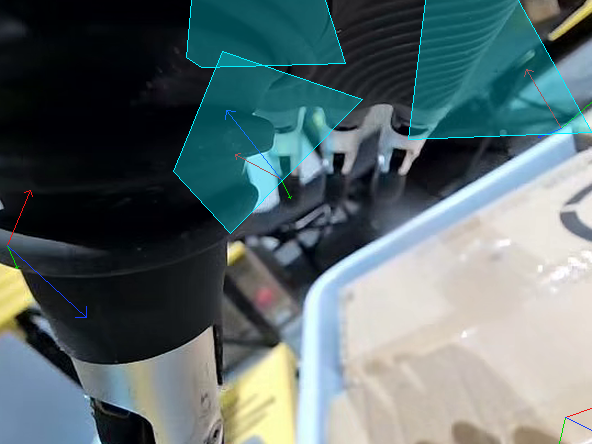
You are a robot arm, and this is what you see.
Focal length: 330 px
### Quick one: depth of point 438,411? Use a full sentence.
The distance between the lens and point 438,411 is 196 mm.

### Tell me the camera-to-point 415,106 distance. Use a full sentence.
Point 415,106 is at a depth of 95 mm.

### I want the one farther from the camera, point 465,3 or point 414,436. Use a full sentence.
Of point 465,3 and point 414,436, the more distant from the viewpoint is point 414,436.

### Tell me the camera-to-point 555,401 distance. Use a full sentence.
Point 555,401 appears at a camera distance of 170 mm.

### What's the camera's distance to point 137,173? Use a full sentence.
Measured from the camera, point 137,173 is 47 mm away.

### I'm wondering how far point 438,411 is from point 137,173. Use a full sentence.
From point 137,173 to point 438,411 it is 222 mm.

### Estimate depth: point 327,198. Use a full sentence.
Point 327,198 has a depth from the camera of 185 mm.

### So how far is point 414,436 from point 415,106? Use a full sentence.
A straight line from point 414,436 to point 415,106 would be 193 mm long.

